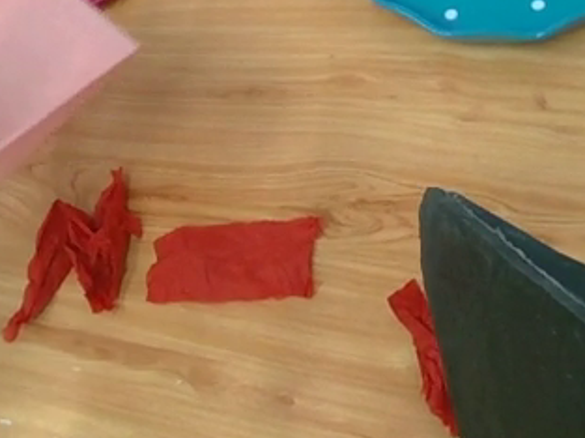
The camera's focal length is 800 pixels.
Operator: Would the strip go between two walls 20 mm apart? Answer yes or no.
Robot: no
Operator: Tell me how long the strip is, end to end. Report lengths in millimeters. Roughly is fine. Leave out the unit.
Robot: 100
